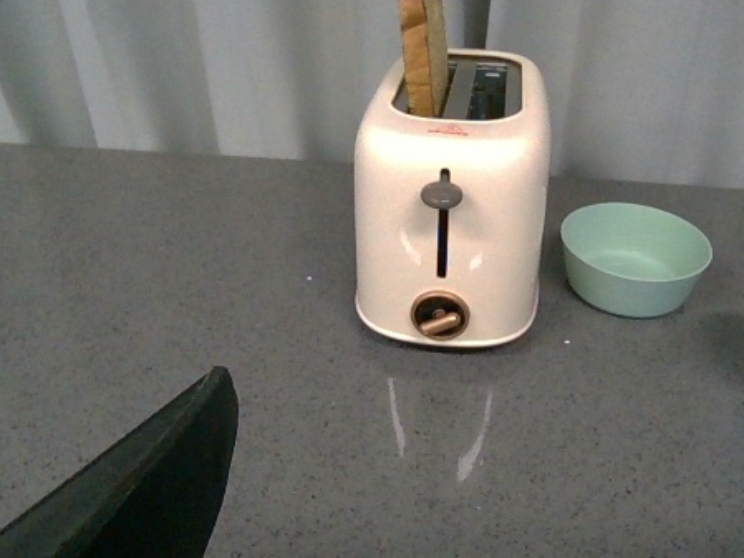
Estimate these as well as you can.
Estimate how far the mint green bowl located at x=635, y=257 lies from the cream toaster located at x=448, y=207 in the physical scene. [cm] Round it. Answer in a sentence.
The estimated distance from the mint green bowl located at x=635, y=257 to the cream toaster located at x=448, y=207 is 27 cm.
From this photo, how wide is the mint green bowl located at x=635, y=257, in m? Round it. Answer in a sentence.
The mint green bowl located at x=635, y=257 is roughly 0.11 m across.
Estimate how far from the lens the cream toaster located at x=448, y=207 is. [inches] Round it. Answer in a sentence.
The cream toaster located at x=448, y=207 has a depth from the camera of 15 in.
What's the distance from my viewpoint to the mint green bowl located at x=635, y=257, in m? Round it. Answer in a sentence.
Seen from the camera, the mint green bowl located at x=635, y=257 lies at a depth of 0.59 m.
